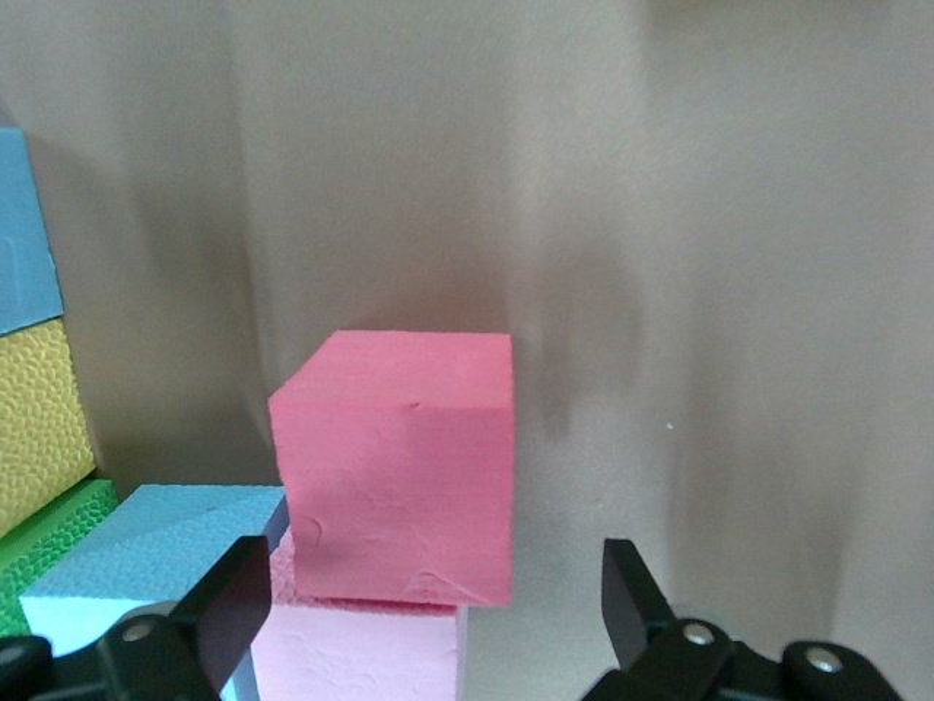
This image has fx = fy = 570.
The yellow block at <37, 424> — depth?
a) 18.8 centimetres
b) 72.9 centimetres
c) 37.0 centimetres
a
Horizontal and vertical move so the jaws point at the red block at <394, 460>?
a) left 0.8 centimetres, up 4.0 centimetres
b) left 0.8 centimetres, down 4.0 centimetres
a
Does the yellow block at <37, 424> appear on the left or right relative to the tool tip?
a) left
b) right
a
Give the up/down error between the gripper's forward axis and the yellow block at <37, 424>, measured in the wrist camera view.
a) down 3.7 centimetres
b) up 3.7 centimetres
b
